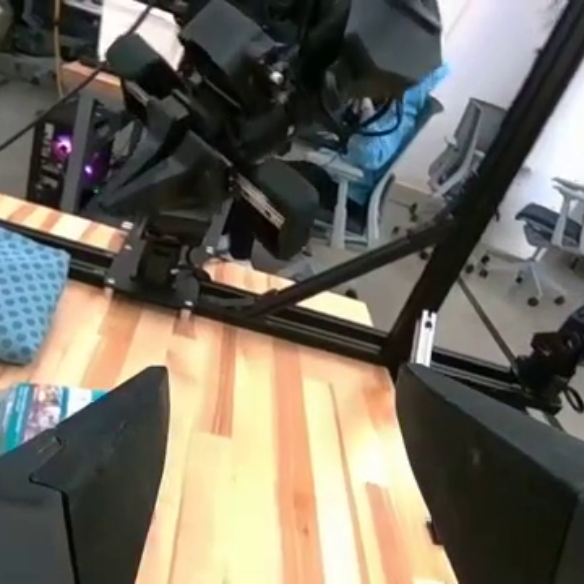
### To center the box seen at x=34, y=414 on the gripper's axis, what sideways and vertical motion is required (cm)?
18.4 centimeters to the left; 18.8 centimeters down

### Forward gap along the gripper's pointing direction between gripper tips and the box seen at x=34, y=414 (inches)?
11.2 inches

